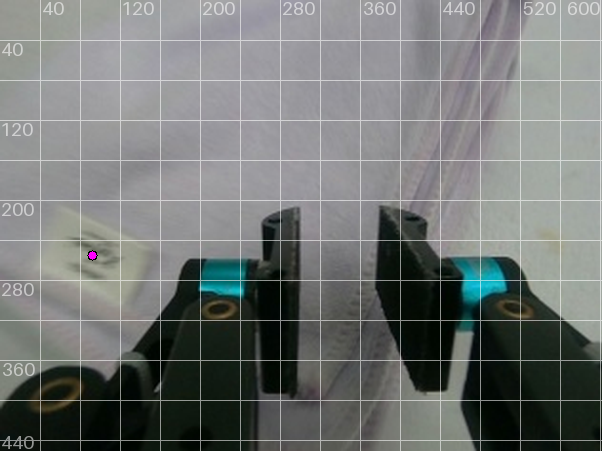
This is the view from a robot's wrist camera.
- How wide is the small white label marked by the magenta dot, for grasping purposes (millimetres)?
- 27 mm
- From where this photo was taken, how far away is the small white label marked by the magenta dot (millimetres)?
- 163 mm
